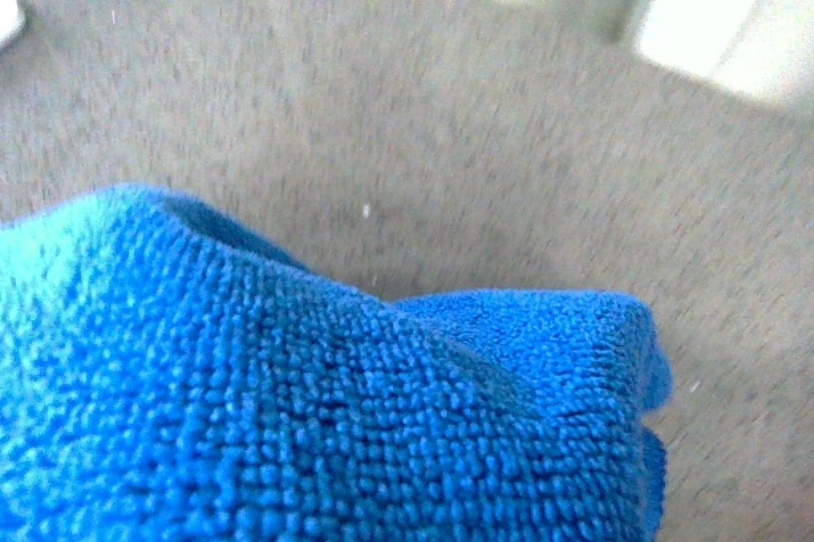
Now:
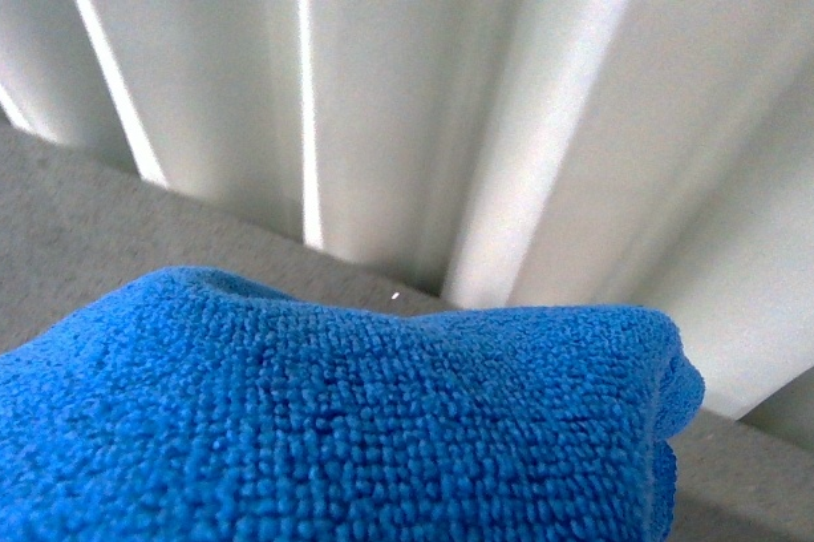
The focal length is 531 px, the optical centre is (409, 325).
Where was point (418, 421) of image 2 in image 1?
moved
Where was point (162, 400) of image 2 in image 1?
moved
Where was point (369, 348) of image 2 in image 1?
moved
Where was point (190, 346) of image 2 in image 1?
moved
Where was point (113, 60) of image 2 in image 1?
out of view
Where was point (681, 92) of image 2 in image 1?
out of view
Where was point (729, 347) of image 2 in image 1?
out of view
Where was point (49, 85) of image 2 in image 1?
out of view
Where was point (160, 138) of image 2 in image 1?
out of view
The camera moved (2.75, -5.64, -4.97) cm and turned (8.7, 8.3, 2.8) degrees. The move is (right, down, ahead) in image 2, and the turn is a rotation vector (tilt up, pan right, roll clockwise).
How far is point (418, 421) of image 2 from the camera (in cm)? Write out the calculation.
In image 1: it moved, so can't triangulate
Estimated depth ≈ 6.5 cm
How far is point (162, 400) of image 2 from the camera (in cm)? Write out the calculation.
In image 1: it moved, so can't triangulate
Estimated depth ≈ 6.3 cm
